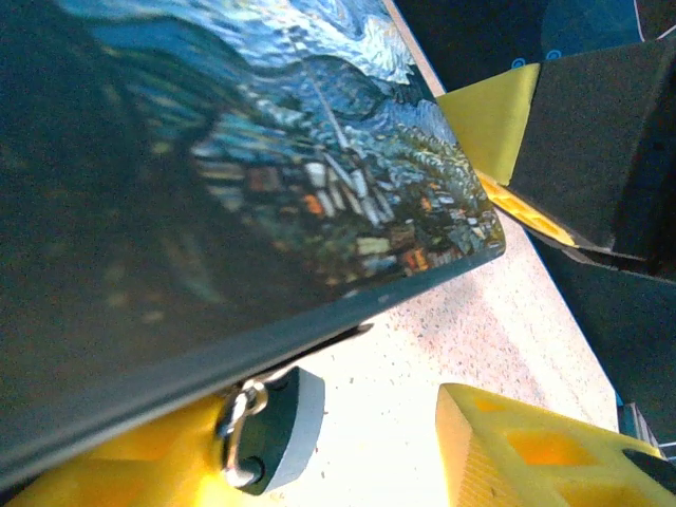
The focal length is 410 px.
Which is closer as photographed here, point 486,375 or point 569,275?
point 486,375

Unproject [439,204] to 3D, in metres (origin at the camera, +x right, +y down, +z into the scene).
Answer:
(0.022, -0.010, 0.088)

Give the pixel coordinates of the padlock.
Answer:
(273, 431)

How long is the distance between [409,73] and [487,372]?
200 millimetres

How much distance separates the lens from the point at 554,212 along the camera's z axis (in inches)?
4.69

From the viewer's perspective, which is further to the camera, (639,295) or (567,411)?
(639,295)

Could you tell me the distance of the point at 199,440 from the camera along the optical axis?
65 millimetres

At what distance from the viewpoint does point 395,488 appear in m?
0.146

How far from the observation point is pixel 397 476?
150 millimetres

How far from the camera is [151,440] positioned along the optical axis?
0.067 m

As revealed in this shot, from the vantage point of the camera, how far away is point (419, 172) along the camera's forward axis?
87mm

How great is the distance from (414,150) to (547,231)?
0.075m

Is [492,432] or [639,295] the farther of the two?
[639,295]

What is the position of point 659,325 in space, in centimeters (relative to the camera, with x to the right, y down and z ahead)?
(41.3, 9.4, 52.2)

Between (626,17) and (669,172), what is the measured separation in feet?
1.718

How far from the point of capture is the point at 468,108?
12.7cm

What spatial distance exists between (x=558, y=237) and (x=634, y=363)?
1.780ft

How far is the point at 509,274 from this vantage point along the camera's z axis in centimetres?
38.8
